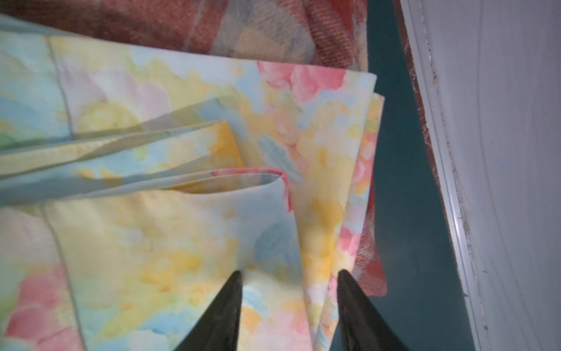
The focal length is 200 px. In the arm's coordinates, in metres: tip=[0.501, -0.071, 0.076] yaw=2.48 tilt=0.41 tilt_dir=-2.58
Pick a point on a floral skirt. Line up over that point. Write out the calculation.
Floral skirt: at (181, 228)
Spot straight below the gripper: (282, 284)
Gap right in the picture ≈ -0.045 m
Gap up in the picture ≈ 0.028 m
Picture right, in the arm's axes = (cos(yaw), sin(yaw)) = (cos(2.48), sin(2.48)) = (-0.789, 0.614)
Picture up, in the arm's axes = (-sin(yaw), cos(yaw)) = (-0.614, -0.789)
Move = gap right × picture right + gap up × picture up = -0.045 × (-0.789, 0.614) + 0.028 × (-0.614, -0.789) = (0.018, -0.050) m
Target = tip + move = (0.501, -0.071) + (0.018, -0.050) = (0.519, -0.121) m
Distance to move = √(0.018² + (-0.050)²) = 0.053 m
Already lined up (within 0.02 m)? 0.053 ≥ 0.02, so no
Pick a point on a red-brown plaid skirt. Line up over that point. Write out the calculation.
Red-brown plaid skirt: at (242, 27)
Spot straight below the gripper: (282, 284)
Gap right in the picture ≈ -0.018 m
Gap up in the picture ≈ 0.115 m
Picture right, in the arm's axes = (cos(yaw), sin(yaw)) = (cos(2.48), sin(2.48)) = (-0.789, 0.614)
Picture up, in the arm's axes = (-sin(yaw), cos(yaw)) = (-0.614, -0.789)
Move = gap right × picture right + gap up × picture up = -0.018 × (-0.789, 0.614) + 0.115 × (-0.614, -0.789) = (-0.056, -0.102) m
Target = tip + move = (0.501, -0.071) + (-0.056, -0.102) = (0.445, -0.173) m
Distance to move = √((-0.056)² + (-0.102)²) = 0.116 m
Already lined up (within 0.02 m)? 0.116 ≥ 0.02, so no
